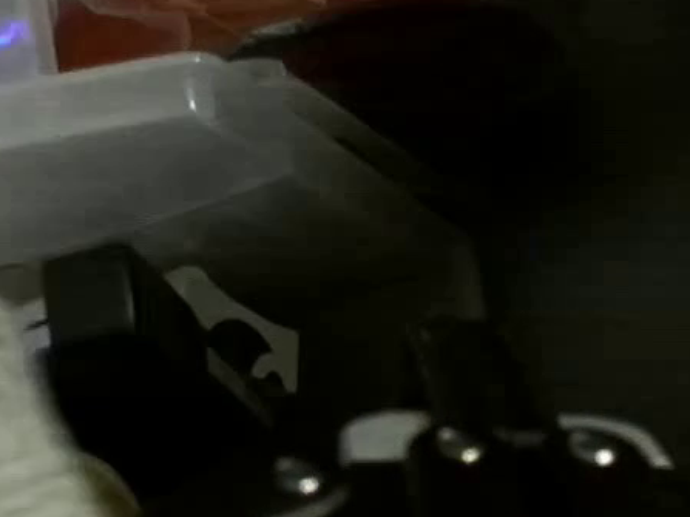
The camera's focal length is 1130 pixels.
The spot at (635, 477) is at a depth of 4.9 in.
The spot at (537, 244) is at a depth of 19.0 in.
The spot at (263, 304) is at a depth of 15.8 in.
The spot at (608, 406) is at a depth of 18.3 in.
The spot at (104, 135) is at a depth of 10.0 in.
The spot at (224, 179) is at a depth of 11.6 in.
